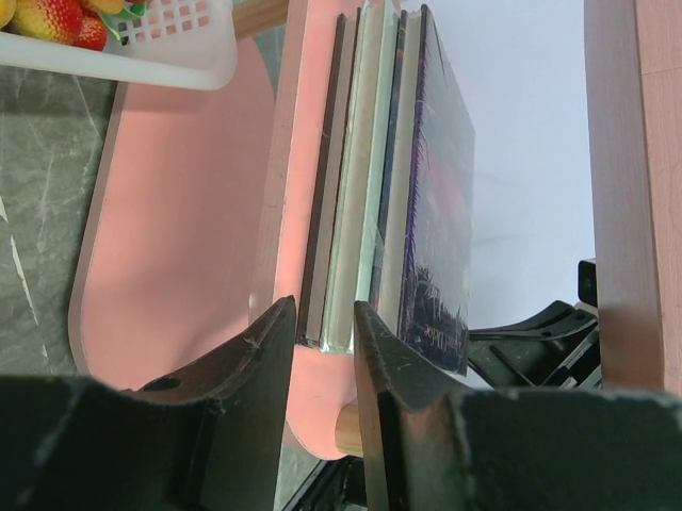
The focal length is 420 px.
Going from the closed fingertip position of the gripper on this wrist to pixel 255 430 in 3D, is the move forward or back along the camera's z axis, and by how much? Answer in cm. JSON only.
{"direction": "back", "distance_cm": 6.8}

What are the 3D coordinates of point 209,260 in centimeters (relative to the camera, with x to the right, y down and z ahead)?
(-12.3, 0.2, 39.3)

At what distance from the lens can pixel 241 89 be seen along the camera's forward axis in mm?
437

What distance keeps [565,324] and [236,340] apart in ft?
1.073

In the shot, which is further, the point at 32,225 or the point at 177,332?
the point at 177,332

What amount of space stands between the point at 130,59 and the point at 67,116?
4.14 inches

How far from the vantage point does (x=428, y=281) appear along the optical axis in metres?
0.245

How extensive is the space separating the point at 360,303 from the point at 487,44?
0.710 metres

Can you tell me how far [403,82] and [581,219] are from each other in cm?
56.9

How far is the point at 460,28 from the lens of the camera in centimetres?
70.5

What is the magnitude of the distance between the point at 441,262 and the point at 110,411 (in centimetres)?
24.6

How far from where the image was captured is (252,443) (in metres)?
0.078

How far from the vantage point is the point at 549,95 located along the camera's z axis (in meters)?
0.667

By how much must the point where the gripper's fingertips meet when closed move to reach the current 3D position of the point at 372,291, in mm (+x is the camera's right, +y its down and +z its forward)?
(23, -1, 64)

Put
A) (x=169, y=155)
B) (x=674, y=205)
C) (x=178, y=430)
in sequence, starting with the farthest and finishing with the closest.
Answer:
(x=169, y=155) > (x=674, y=205) > (x=178, y=430)

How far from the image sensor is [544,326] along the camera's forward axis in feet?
1.166

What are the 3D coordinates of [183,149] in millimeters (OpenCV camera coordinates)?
(-138, -96, 368)

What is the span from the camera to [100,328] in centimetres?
29.8

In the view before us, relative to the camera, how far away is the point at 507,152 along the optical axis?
0.715m

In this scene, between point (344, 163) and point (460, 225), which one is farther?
point (460, 225)

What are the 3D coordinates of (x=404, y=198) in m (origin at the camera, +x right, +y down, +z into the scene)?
(0.035, -0.033, 0.227)

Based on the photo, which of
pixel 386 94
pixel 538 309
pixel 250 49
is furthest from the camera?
pixel 538 309

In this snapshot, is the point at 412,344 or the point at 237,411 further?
the point at 412,344

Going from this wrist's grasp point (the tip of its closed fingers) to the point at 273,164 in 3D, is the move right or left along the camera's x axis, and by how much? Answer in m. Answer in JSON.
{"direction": "left", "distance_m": 0.030}

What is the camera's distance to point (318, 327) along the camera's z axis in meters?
0.222

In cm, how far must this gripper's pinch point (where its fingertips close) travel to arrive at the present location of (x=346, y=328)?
5.9

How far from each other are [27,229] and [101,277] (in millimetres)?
56
